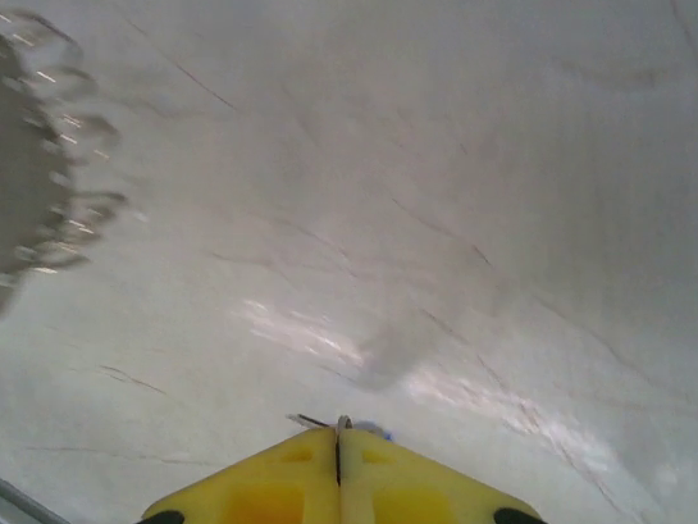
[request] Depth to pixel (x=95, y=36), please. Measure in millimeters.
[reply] Its depth is about 173 mm.
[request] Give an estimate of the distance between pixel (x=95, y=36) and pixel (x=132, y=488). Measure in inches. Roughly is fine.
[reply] Approximately 7 in.
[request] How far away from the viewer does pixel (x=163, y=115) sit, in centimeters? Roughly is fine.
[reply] It's about 17 cm away.
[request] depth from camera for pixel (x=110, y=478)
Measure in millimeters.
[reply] About 215 mm from the camera.
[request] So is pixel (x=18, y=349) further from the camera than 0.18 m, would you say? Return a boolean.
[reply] True
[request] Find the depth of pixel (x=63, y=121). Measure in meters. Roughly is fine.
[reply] I'd say 0.19 m.
